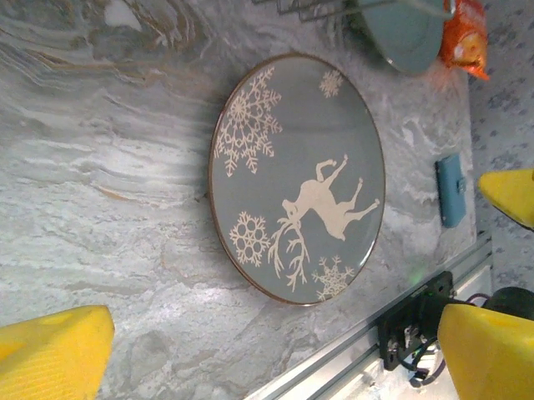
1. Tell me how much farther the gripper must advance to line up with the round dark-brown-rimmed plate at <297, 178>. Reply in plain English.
About 20.2 cm along the axis.
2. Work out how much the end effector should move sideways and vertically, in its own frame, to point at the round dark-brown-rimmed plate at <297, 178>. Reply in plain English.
It's 2.0 cm to the right and 3.6 cm down.
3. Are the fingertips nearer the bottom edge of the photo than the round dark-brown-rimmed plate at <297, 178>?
Yes.
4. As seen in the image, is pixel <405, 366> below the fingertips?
Yes.
